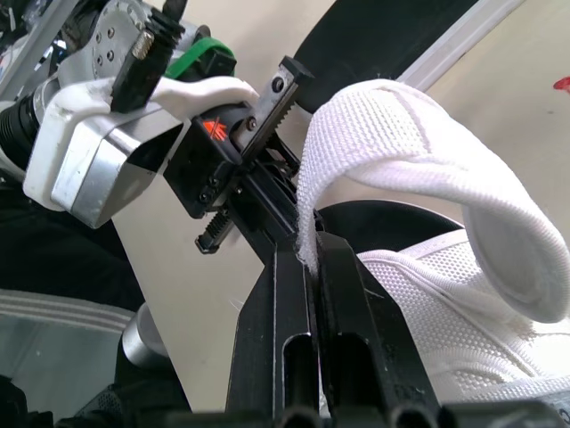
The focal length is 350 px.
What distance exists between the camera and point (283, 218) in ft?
0.475

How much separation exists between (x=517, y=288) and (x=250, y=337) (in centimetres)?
6.4

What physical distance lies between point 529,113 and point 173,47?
15.7 centimetres

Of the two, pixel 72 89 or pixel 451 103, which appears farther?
pixel 451 103

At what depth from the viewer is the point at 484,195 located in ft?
0.205

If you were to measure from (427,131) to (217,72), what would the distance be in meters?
0.129

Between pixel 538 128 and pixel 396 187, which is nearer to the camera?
pixel 396 187

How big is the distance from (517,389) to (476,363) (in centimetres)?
1.1

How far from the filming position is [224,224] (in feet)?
0.583

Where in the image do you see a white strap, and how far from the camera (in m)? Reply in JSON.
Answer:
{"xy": [419, 170], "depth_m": 0.065}

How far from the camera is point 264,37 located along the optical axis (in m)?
0.288

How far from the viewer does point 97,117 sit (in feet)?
0.355

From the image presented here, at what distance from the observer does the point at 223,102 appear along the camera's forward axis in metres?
0.152

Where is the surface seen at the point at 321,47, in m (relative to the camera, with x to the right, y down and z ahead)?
(0.022, -0.102, 0.211)

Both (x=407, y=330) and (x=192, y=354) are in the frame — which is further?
(x=192, y=354)

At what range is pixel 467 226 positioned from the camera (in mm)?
86

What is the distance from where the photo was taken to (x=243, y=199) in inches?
6.18

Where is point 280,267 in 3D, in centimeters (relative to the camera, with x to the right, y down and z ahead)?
(-0.1, 1.1, 7.5)
